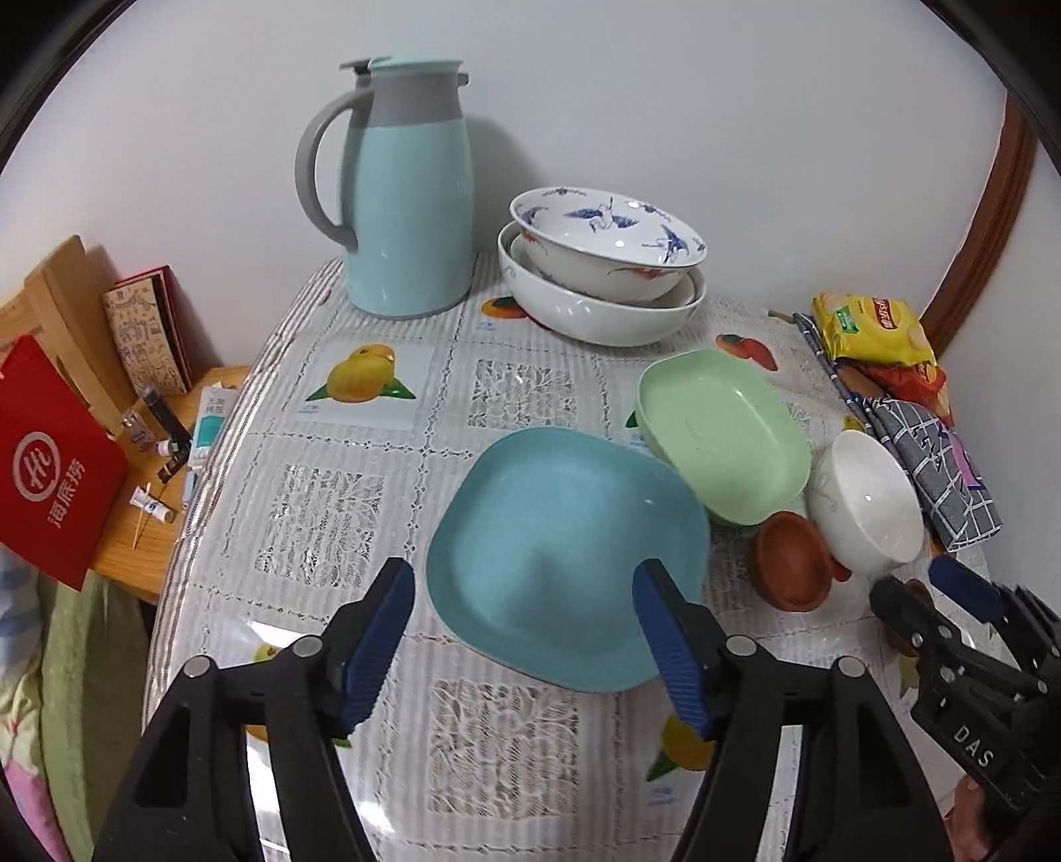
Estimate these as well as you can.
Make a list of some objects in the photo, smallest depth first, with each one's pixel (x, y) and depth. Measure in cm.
- blue plate: [532, 562]; 22.5 cm
- light blue thermos jug: [404, 231]; 28.0 cm
- white bowl: [572, 314]; 29.2 cm
- green plate: [708, 414]; 31.1 cm
- white bowl: [684, 292]; 32.8 cm
- white bowl: [613, 246]; 38.1 cm

